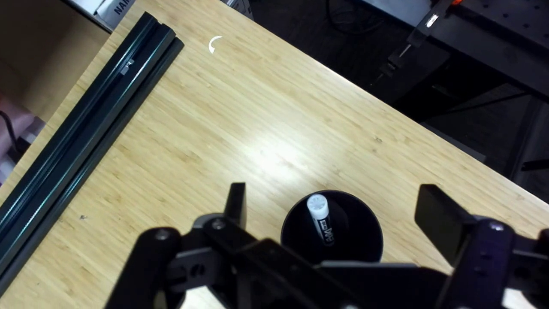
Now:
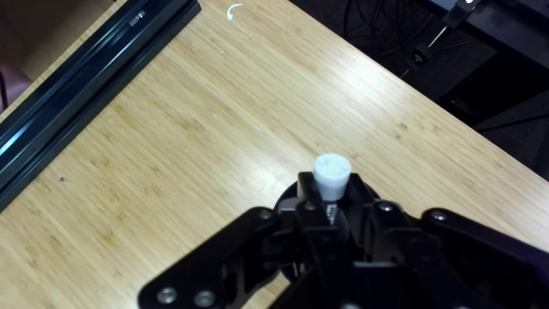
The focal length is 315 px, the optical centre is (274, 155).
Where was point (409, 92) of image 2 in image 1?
[381, 107]
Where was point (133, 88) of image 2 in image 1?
[132, 127]
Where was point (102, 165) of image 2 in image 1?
[116, 201]
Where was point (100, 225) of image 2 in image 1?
[122, 254]
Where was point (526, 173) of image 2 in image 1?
[488, 172]
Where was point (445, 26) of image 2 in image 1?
[410, 44]
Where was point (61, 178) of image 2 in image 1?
[82, 216]
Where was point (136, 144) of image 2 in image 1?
[142, 179]
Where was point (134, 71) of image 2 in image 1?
[130, 112]
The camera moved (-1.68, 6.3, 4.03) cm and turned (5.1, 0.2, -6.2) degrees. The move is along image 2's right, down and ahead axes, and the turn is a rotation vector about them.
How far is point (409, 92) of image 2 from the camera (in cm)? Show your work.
Match in image 1: (381, 107)
Lens distortion: small
Without the rotation = (381, 107) rotated by (-5.1, -0.2, 6.2) degrees = (382, 147)
Parallax in y = 147 - 92 = 55 px
Pixels from centre = 147 - 155 = -8 px
Depth = (focal length * move down - pixels from centre * move ahead) / parallax = (315 * 6.3 - (-8) * 4.03) / 55 = (1984.5 - (-32.24)) / 55 = 2016.74 / 55 = 36.7 cm
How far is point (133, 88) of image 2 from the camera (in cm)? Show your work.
Match in image 1: (132, 127)
Lens distortion: small
Without the rotation = (132, 127) rotated by (-5.1, -0.2, 6.2) degrees = (134, 140)
Parallax in y = 140 - 88 = 52 px
Pixels from centre = 140 - 155 = -15 px
Depth = (focal length * move down - pixels from centre * move ahead) / parallax = (315 * 6.3 - (-15) * 4.03) / 52 = (1984.5 - (-60.45)) / 52 = 2044.95 / 52 = 39.3 cm
